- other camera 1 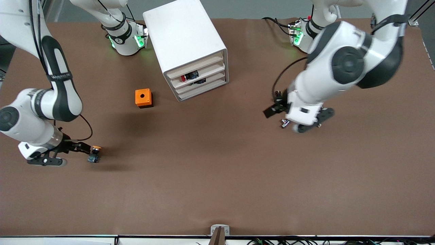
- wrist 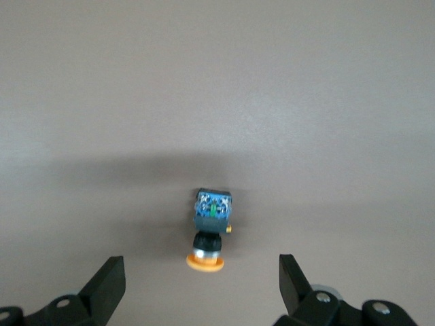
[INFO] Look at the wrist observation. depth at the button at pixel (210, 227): 25.7 centimeters
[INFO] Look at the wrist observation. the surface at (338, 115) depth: 27.5 centimeters
